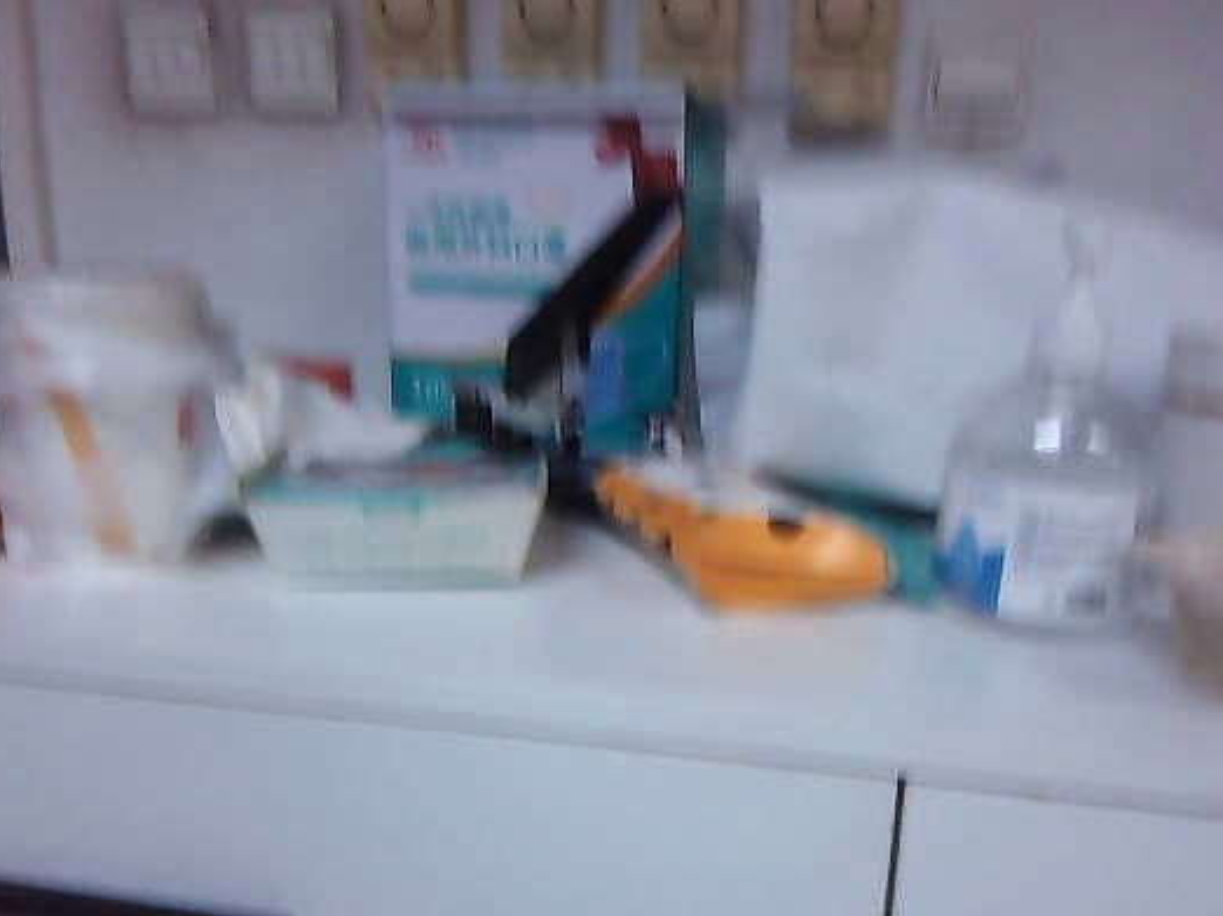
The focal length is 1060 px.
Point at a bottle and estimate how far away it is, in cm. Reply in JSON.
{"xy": [1050, 462], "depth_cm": 42.3}
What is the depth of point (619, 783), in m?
0.374
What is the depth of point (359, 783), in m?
0.393
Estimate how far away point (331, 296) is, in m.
1.045
